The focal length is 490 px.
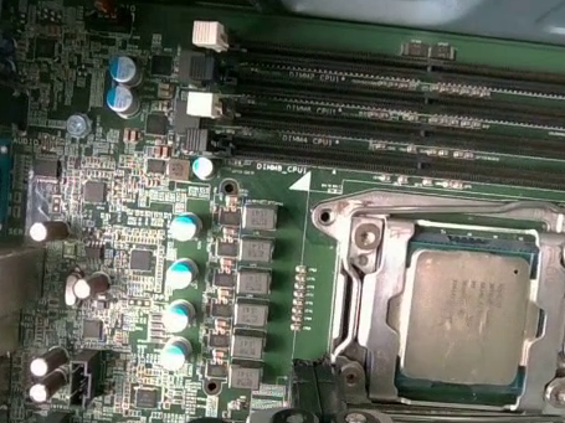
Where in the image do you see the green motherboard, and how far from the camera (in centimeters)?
[132, 211], 16.2 centimeters

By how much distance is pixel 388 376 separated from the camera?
157 millimetres

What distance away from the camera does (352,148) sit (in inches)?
6.33

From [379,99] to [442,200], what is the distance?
0.128 ft

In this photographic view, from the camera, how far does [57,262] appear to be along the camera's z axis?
6.41 inches

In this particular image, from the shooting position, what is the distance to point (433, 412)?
15.9 centimetres

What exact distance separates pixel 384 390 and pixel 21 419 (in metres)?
0.121

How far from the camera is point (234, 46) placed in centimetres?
15.2

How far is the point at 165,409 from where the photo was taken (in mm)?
165

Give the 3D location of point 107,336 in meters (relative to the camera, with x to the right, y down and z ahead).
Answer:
(-0.058, 0.042, 0.164)

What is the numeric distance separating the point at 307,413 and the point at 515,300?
84 mm

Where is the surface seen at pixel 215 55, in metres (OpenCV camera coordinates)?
(-0.020, -0.046, 0.145)

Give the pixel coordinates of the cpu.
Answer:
(466,314)

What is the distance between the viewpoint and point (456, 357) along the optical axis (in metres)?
0.157

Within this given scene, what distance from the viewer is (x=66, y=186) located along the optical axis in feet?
0.531

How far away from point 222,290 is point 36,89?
89mm
